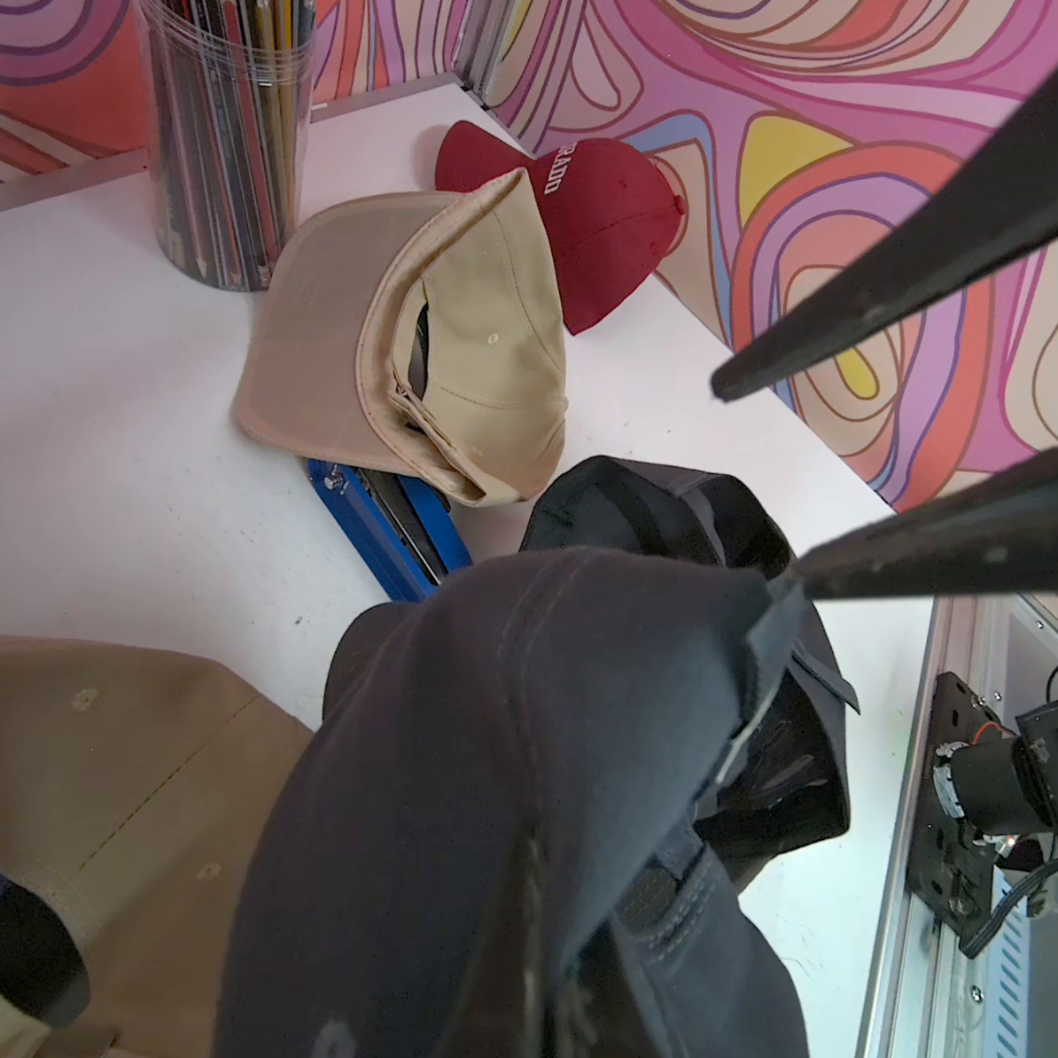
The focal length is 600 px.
Is the breadth of the beige cap at (x=385, y=256) smaller than 300 millimeters? yes
Next, the distance between the pencil tub at (x=226, y=53) and the beige cap at (x=385, y=256). I need it in mm. Roughly is fine. 119 millimeters
Who's closer to the camera, the pencil tub or the beige cap at (x=385, y=256)? the pencil tub
